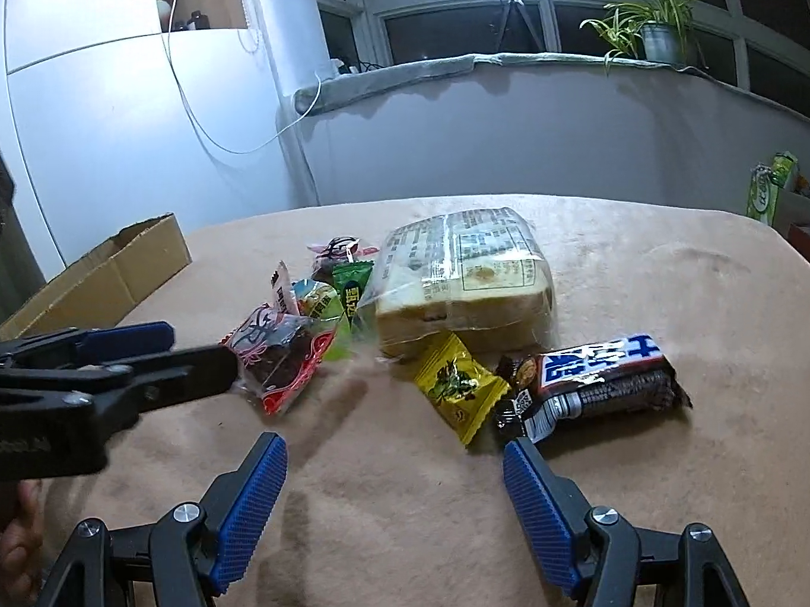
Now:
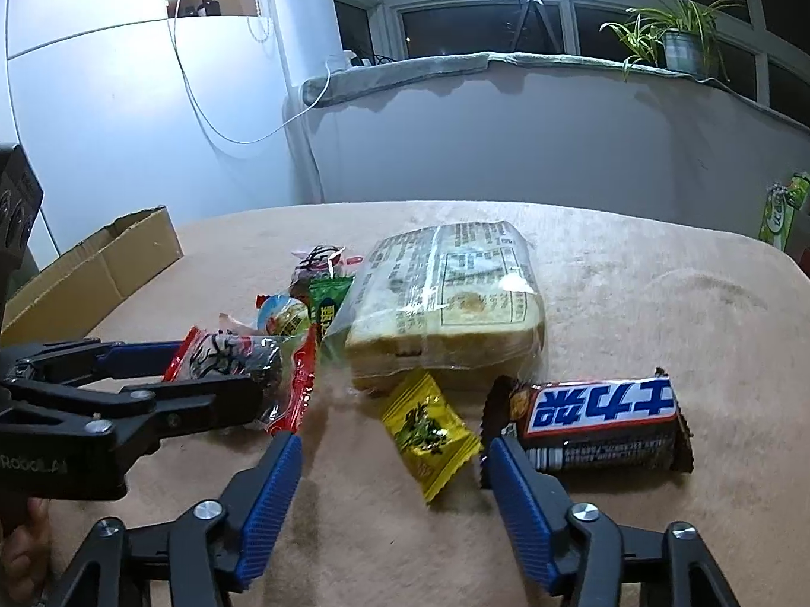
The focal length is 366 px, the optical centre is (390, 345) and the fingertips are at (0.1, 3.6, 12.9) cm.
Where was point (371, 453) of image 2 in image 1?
[407, 408]
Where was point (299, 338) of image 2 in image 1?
[329, 317]
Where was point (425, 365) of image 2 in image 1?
[450, 327]
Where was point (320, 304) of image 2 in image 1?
[344, 287]
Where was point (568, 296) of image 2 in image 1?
[567, 270]
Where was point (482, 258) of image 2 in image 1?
[491, 236]
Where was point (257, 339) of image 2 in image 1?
[287, 318]
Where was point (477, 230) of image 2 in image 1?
[483, 215]
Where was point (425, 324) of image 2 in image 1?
[448, 291]
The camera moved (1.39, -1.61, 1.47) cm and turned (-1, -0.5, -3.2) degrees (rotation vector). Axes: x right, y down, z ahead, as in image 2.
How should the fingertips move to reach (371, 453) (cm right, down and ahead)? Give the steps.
Same point in image 1: (407, 408)
Lens distortion: small
Without the rotation = (407, 408) rotated by (1, 0.5, 3.2) degrees = (407, 402)
Parallax in y = 402 - 453 = -51 px
Pixels from centre = 402 - 345 = 57 px
Depth = (focal length * move down - pixels from centre * move ahead) / parallax = (366 * (-1.61) - 57 * 1.47) / (-51) = (-589.26 - 83.79) / (-51) = -673.05 / (-51) = 13.2 cm
Right of the camera = (x - centre x) * depth / focal length = (371 - 390) * 13.2 / 366 = -0.7 cm
Down from the camera = (y - centre y) * depth / focal length = (453 - 345) * 13.2 / 366 = 3.9 cm
From the fingertips = (right, down, depth) - fingertips = (-0.7, 3.9, 13.2) - (0.1, 3.6, 12.9) = (-0.8, 0.3, 0.3) cm
Would closing now pinch that exact spot? yes
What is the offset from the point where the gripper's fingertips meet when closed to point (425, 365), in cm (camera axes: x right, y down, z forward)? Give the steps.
Same point in image 1: (450, 327)
Lens distortion: small
Without the rotation = (450, 327) rotated by (1, 0.5, 3.2) degrees = (454, 324)
Parallax in y = 324 - 365 = -41 px
Pixels from centre = 324 - 345 = -21 px
Depth = (focal length * move down - pixels from centre * move ahead) / parallax = (366 * (-1.61) - (-21) * 1.47) / (-41) = (-589.26 - (-30.87)) / (-41) = -558.39 / (-41) = 13.6 cm
Right of the camera = (x - centre x) * depth / focal length = (425 - 390) * 13.6 / 366 = 1.3 cm
Down from the camera = (y - centre y) * depth / focal length = (365 - 345) * 13.6 / 366 = 0.7 cm
From the fingertips = (right, down, depth) - fingertips = (1.3, 0.7, 13.6) - (0.1, 3.6, 12.9) = (1.2, -2.9, 0.7) cm
Would closing now pinch that exact spot? no
